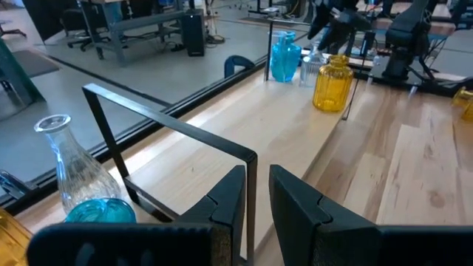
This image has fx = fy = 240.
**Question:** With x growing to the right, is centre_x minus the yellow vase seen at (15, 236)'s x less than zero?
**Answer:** no

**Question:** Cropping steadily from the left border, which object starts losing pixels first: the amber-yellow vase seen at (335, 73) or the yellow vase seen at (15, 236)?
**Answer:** the yellow vase

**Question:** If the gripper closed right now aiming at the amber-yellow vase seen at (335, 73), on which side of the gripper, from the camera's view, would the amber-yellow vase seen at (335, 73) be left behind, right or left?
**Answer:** right

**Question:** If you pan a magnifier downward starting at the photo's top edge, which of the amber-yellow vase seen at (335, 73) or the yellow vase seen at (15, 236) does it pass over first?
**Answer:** the amber-yellow vase

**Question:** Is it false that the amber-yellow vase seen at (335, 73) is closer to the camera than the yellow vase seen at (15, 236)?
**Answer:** yes

